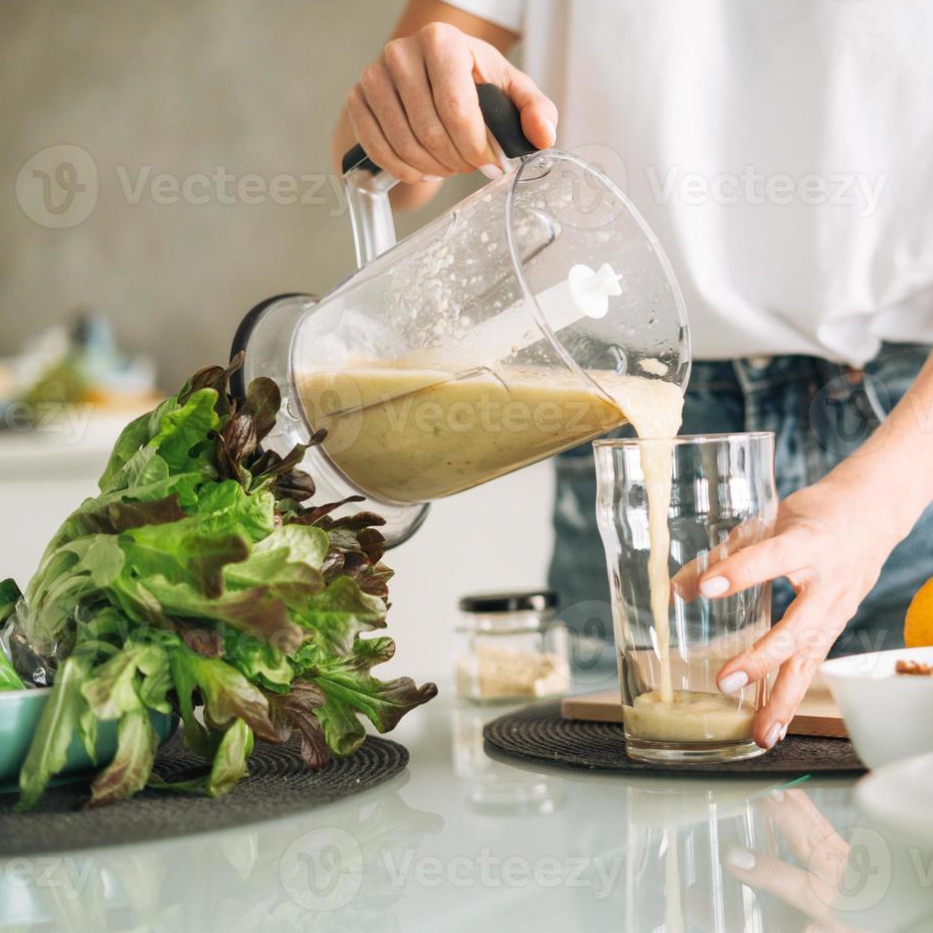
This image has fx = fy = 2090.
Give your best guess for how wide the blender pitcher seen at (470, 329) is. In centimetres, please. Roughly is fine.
Approximately 18 cm.
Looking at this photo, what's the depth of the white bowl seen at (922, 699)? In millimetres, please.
Roughly 908 mm from the viewpoint.
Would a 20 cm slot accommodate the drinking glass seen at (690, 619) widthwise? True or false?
True
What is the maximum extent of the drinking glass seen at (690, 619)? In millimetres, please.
Estimated 159 mm.
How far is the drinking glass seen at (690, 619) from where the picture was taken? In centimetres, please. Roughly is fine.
Somewhere near 102 cm.
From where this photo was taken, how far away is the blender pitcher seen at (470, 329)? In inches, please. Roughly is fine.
Roughly 41 in.
